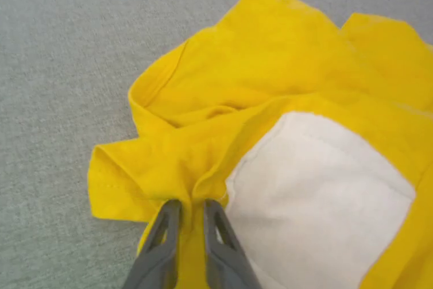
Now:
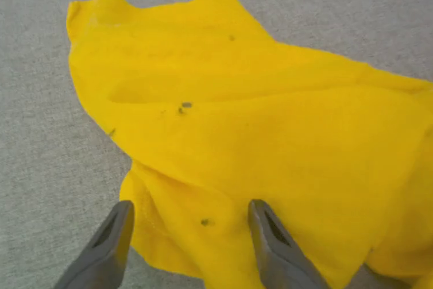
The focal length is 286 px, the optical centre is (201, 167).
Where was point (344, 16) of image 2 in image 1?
hidden
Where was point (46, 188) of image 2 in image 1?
out of view
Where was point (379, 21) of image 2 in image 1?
hidden
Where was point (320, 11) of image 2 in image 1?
hidden
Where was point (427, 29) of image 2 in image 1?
hidden
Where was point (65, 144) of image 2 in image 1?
out of view
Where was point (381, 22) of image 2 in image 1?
hidden
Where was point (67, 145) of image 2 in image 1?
out of view
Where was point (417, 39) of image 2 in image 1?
hidden
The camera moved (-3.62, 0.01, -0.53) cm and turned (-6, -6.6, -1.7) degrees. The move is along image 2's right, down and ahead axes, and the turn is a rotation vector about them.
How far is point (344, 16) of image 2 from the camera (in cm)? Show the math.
Match in image 1: hidden, so can't triangulate
Depth by eye ≈ 18.1 cm
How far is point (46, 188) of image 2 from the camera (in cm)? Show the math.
Match in image 1: out of view, so can't triangulate
Depth by eye ≈ 12.6 cm
